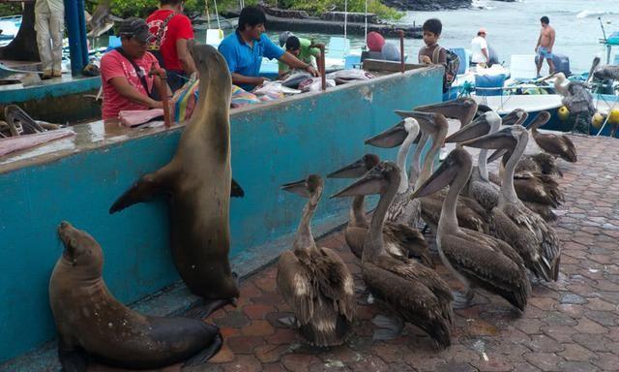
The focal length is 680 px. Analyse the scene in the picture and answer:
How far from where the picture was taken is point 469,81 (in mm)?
18781

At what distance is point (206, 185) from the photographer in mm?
5230

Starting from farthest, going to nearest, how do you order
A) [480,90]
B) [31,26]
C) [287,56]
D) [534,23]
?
[534,23] → [480,90] → [31,26] → [287,56]

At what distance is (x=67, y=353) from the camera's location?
14.9ft

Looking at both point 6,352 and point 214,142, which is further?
point 214,142

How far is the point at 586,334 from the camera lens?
5.30 metres

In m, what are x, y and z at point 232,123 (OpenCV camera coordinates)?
(-0.67, -0.54, 5.94)

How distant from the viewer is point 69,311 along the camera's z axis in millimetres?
4465

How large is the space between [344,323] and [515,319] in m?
1.57

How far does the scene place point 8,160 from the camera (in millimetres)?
4543

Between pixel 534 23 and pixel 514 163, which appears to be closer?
pixel 514 163

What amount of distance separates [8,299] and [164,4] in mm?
3715

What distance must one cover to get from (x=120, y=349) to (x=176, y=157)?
4.98 feet

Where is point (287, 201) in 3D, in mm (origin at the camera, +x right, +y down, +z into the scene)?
(-218, 160, 6863)

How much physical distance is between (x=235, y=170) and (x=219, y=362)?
192cm

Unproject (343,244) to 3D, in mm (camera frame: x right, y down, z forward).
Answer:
(352, 600, 7023)

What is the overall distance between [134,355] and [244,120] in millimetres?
2380

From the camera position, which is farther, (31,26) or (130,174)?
(31,26)

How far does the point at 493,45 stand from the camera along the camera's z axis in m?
46.2

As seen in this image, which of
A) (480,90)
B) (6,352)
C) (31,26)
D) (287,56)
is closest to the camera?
(6,352)

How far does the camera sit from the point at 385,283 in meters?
5.02

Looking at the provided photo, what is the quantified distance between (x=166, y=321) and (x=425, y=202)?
3113 mm

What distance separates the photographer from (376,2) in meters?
47.2
